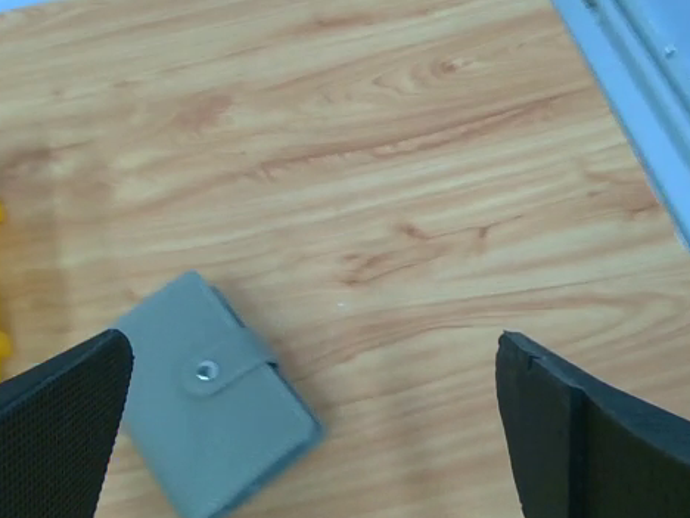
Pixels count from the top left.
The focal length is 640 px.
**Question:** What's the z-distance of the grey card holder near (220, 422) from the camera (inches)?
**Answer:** 11.2 inches

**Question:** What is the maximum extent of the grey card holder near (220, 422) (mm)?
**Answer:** 106 millimeters

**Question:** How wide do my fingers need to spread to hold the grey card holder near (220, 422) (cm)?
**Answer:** 7.4 centimeters

